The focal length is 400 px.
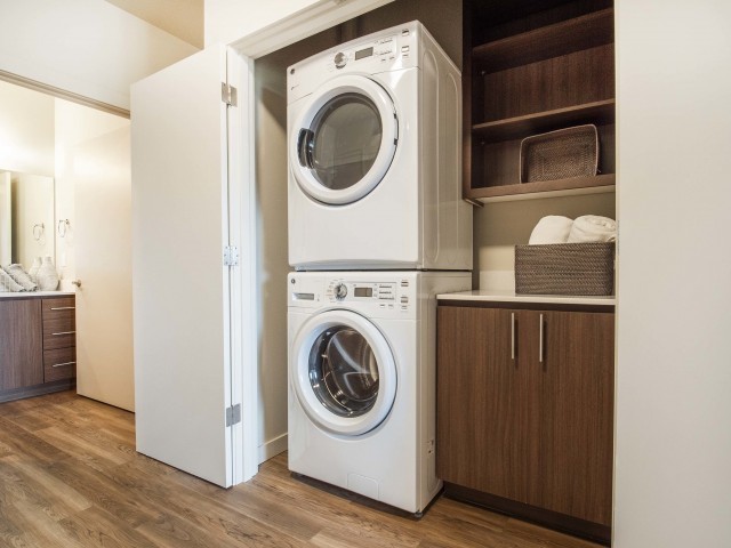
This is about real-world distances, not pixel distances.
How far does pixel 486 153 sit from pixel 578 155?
0.43 meters

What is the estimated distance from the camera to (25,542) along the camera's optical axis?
4.52ft

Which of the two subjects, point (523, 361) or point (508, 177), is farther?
point (508, 177)

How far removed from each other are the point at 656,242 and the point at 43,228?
441 cm

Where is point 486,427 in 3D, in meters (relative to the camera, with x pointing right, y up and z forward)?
(0.44, -0.57, 1.49)

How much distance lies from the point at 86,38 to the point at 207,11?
3.19 feet

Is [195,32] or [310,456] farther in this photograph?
[195,32]

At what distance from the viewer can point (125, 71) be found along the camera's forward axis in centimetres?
247

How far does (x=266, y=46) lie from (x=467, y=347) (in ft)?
4.95

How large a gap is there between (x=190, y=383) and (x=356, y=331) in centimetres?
85

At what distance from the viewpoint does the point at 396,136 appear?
1.45 metres

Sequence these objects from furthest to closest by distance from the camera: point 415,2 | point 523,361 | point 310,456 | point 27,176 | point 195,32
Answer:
1. point 27,176
2. point 195,32
3. point 415,2
4. point 310,456
5. point 523,361

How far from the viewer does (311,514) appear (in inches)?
61.0

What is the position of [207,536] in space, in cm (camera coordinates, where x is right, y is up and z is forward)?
(-56, -92, 142)

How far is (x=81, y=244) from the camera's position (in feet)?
9.76

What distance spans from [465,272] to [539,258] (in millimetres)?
446

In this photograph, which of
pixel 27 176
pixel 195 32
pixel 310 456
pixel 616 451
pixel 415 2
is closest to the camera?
pixel 616 451

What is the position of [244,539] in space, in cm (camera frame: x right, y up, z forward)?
(-42, -92, 140)

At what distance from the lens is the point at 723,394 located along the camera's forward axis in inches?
34.7

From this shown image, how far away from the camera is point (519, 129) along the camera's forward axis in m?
1.83

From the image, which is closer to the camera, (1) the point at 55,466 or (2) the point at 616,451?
(2) the point at 616,451

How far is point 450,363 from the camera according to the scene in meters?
1.55

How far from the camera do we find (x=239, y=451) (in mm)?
1777
